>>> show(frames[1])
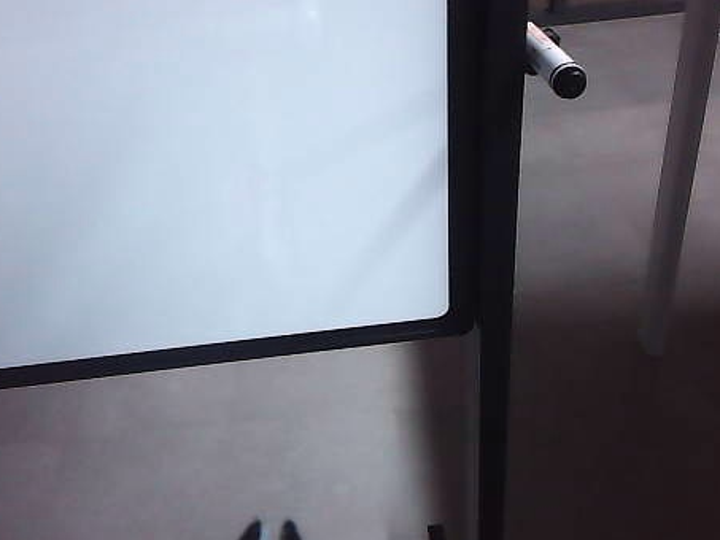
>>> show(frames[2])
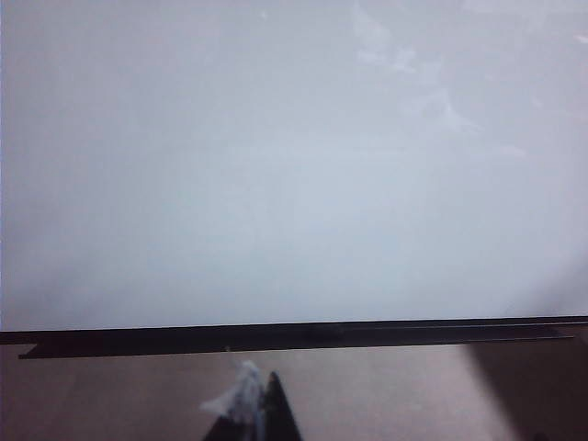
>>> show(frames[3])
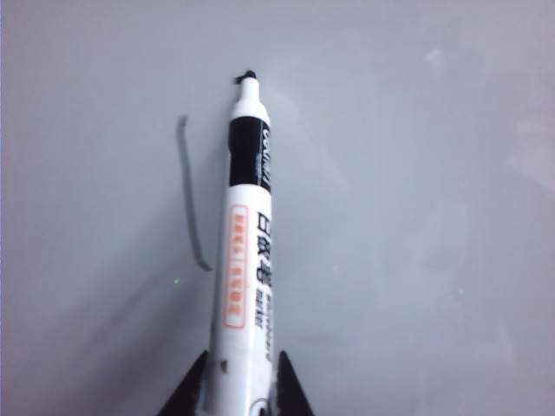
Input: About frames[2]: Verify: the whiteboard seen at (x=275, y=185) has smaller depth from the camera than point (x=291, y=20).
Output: no
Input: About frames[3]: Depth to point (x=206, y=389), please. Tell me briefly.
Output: The depth is 0.08 metres.
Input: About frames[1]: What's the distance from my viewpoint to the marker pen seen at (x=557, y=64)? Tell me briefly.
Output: Its depth is about 0.35 metres.
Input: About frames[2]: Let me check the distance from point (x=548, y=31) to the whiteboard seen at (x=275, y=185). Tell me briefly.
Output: roughly 0.28 metres
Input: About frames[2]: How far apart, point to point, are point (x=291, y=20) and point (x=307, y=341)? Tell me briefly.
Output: My estimate is 0.32 metres.
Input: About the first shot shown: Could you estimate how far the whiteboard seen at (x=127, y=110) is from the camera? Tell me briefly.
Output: Approximately 0.38 metres.
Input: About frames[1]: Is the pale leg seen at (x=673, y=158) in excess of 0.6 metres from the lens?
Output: yes
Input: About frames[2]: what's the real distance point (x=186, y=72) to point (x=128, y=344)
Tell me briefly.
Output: That's roughly 0.29 metres.
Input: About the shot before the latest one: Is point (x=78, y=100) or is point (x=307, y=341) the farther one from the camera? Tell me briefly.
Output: Point (x=307, y=341) is the farther one.
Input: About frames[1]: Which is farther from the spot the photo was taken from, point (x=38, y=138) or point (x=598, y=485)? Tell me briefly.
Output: Point (x=598, y=485) is farther.
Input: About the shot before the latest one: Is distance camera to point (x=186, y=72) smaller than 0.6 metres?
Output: yes
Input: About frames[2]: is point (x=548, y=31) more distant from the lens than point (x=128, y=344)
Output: no
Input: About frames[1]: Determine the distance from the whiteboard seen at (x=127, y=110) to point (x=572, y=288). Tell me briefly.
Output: I get 1.37 metres.
